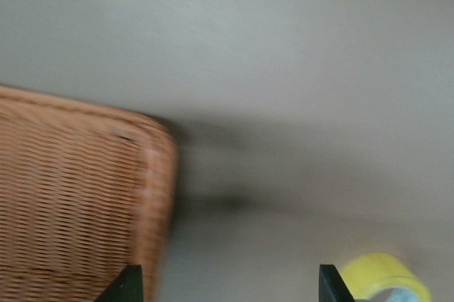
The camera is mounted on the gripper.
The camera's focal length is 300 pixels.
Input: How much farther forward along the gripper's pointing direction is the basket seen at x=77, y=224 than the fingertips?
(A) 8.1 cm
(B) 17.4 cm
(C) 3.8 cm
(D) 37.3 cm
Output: B
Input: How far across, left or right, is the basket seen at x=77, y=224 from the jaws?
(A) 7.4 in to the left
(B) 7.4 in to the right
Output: A
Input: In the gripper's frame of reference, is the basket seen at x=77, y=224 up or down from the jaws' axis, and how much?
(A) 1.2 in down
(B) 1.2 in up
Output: A
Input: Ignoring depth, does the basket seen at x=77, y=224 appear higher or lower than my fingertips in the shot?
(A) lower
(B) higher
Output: B
